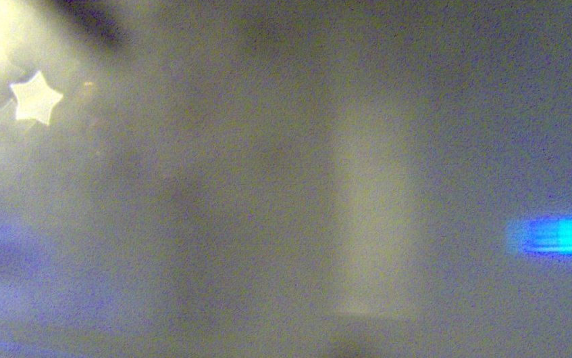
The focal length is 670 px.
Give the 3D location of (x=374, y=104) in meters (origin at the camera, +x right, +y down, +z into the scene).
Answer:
(0.88, -0.72, 7.00)

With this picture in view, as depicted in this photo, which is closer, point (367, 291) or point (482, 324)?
point (482, 324)

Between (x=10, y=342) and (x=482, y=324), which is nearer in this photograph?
(x=482, y=324)

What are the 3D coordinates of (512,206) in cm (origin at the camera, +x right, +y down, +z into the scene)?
(202, 25, 619)

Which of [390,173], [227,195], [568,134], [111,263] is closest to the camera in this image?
[568,134]

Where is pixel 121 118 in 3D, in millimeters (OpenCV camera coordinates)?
(-2309, -816, 9368)

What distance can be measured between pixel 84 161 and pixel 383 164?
500 centimetres

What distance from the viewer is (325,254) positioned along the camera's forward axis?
7323 mm

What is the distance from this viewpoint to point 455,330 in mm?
6286

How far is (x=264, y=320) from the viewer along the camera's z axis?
26.7 ft

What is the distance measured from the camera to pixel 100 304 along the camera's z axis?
9391mm

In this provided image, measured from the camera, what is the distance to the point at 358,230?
7.12 m

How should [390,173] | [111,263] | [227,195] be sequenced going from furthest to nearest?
[111,263], [227,195], [390,173]

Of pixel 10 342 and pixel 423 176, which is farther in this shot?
pixel 10 342

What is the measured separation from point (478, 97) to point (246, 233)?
10.5 feet

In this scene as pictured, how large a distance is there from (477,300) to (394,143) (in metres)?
1.71

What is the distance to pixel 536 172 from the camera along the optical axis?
6113mm

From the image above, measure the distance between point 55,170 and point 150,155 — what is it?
2.25m

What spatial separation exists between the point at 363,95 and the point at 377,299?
79.9 inches

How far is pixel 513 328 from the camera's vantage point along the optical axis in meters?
5.98

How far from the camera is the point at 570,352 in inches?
223

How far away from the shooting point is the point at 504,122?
20.4 feet

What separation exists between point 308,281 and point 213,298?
6.22ft
